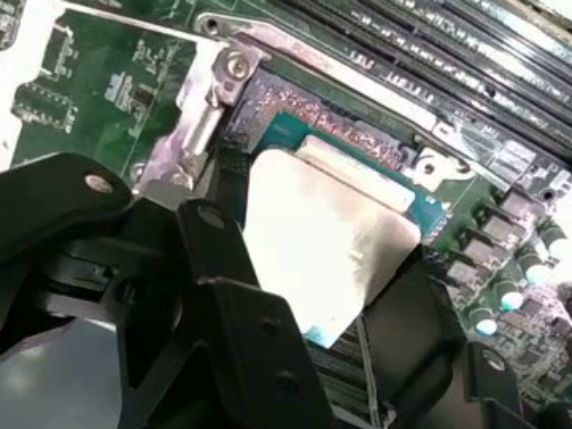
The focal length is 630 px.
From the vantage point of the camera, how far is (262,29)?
0.194 meters

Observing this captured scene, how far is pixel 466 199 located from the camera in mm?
221

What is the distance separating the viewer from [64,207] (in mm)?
94

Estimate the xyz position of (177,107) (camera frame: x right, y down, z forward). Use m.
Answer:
(-0.035, -0.034, 0.208)

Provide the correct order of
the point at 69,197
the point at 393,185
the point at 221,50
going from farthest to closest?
1. the point at 221,50
2. the point at 393,185
3. the point at 69,197

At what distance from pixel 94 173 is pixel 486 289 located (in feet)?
0.576

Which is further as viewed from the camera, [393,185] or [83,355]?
[83,355]

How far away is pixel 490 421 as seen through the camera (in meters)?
0.094

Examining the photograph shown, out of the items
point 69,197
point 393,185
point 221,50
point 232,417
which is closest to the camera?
point 232,417

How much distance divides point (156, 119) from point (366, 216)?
3.76 inches

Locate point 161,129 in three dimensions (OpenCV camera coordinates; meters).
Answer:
(-0.042, -0.028, 0.212)

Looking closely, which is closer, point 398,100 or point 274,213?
point 274,213

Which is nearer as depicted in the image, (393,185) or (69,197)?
(69,197)

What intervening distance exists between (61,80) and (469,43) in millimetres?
128

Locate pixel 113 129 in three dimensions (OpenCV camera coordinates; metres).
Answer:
(-0.058, -0.028, 0.212)

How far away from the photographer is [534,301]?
0.241 meters

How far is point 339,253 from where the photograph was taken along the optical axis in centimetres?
14.9

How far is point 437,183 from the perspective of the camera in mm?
214

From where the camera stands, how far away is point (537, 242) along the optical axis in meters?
0.228

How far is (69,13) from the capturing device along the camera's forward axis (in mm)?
195

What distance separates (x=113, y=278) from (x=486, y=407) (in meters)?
0.064
